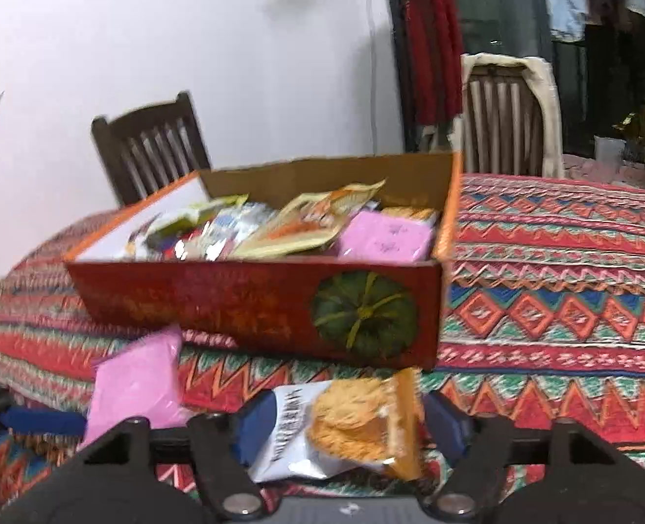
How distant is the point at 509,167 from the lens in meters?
1.307

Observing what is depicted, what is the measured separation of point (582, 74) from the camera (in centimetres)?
224.1

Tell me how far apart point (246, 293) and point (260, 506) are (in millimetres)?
155

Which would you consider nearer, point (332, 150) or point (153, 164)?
point (153, 164)

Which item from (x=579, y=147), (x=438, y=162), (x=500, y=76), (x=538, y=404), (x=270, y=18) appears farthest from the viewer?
(x=579, y=147)

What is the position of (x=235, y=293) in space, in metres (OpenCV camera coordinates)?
(-0.050, 0.017, 0.205)

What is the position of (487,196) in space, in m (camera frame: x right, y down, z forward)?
(0.195, -0.084, 0.400)

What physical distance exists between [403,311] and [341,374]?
0.055 metres

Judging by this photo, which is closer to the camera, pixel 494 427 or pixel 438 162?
pixel 494 427

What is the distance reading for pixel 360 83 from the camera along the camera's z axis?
64.03 inches

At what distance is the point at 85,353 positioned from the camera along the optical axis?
0.261 metres

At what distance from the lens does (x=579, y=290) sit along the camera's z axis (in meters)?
0.221

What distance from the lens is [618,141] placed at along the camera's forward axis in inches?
95.69

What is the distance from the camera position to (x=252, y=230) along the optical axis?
0.992 ft

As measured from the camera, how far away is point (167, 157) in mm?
1013

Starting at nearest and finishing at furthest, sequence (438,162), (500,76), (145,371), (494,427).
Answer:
(494,427) < (145,371) < (438,162) < (500,76)

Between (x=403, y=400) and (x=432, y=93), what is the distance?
133.6 centimetres

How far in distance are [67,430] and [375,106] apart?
178.5cm

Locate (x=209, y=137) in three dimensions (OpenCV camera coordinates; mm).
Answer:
(-419, -469, 1251)

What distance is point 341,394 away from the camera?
0.422 feet

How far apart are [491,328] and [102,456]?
21.2cm

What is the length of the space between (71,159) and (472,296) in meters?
0.919

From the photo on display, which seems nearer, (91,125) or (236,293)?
(236,293)
